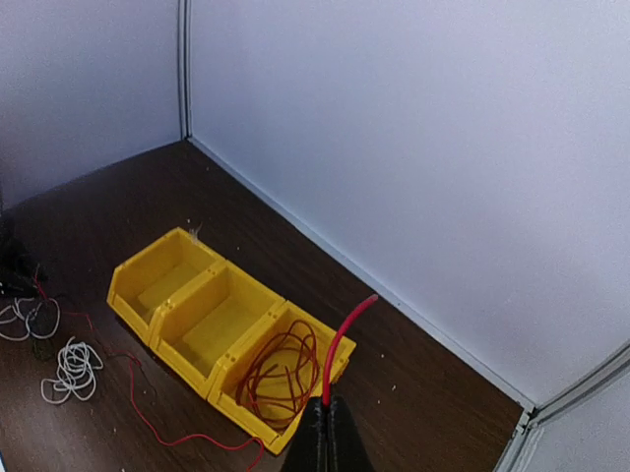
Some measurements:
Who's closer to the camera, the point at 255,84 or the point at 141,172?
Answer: The point at 255,84
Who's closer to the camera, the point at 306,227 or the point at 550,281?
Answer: The point at 550,281
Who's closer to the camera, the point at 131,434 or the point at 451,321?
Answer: The point at 131,434
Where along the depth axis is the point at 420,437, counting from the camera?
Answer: 41.8 cm
